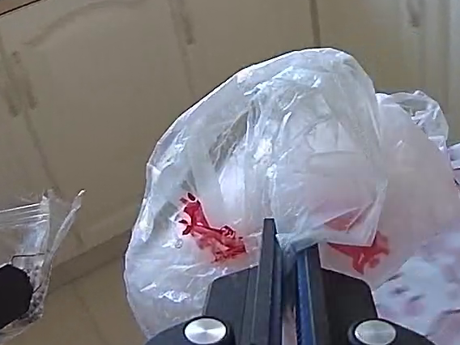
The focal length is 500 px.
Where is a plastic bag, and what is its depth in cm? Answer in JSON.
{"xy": [296, 143], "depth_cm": 14.0}
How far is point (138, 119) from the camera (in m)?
1.257
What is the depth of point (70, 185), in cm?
119.3
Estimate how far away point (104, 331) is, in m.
1.120
